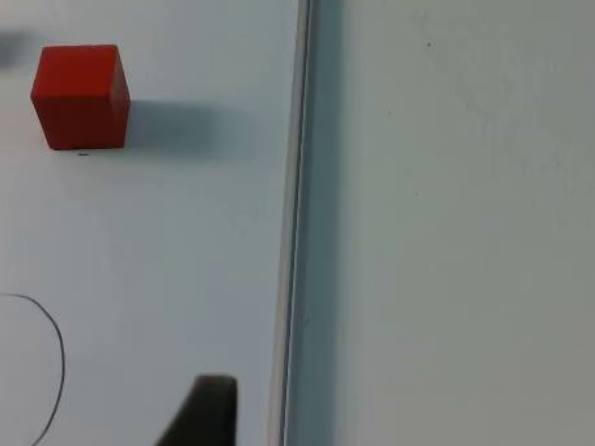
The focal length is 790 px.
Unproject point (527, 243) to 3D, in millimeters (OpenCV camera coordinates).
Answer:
(136, 12, 479)

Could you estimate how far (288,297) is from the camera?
0.458m

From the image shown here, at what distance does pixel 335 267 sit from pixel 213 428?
14.90 inches

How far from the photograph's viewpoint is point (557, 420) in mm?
406

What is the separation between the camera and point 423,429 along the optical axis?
40.6cm

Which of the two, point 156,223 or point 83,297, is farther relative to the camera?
point 156,223

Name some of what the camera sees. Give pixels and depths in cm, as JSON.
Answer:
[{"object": "red cube", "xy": [83, 96], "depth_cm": 49.9}]

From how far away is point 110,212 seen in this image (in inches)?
19.81

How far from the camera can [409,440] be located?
0.402m

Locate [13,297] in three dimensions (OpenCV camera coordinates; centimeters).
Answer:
(-16.6, 4.4, 46.3)

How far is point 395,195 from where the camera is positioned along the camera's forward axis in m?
0.508

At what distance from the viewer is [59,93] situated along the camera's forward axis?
49.9 centimetres

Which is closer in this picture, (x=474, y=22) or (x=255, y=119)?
(x=255, y=119)

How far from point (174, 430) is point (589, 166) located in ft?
1.540

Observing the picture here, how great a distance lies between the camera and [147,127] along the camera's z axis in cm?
55.3

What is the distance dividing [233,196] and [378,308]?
0.399 feet

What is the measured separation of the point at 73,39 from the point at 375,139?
0.257 metres

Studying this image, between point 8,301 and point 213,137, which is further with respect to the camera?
point 213,137
